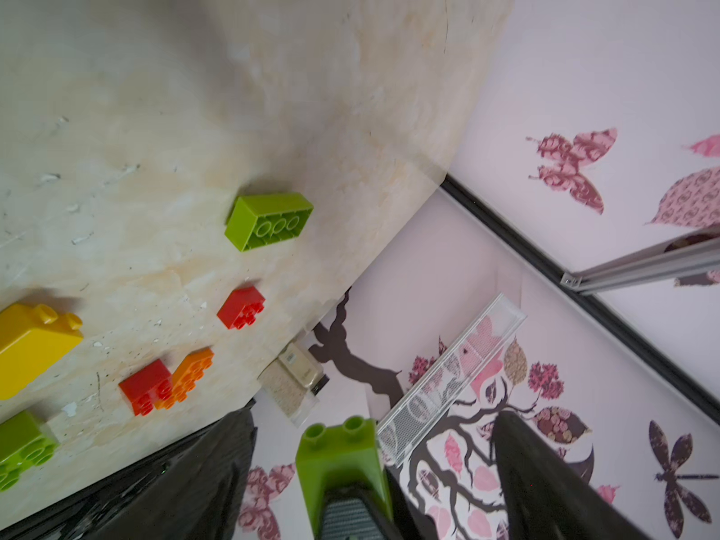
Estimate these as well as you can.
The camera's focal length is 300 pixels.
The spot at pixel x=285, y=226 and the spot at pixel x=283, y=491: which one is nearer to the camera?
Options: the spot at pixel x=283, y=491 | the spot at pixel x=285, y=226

the spot at pixel x=285, y=226

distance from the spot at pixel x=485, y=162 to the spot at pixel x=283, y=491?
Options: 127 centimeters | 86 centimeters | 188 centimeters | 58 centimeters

86 centimeters

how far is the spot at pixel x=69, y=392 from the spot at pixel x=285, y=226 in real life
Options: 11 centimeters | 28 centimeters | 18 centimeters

18 centimeters

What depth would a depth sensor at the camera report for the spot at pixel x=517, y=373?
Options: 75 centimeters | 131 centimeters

75 centimeters

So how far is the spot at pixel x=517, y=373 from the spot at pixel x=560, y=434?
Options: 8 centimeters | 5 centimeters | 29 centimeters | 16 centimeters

16 centimeters

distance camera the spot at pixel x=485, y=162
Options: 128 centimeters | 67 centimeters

67 centimeters

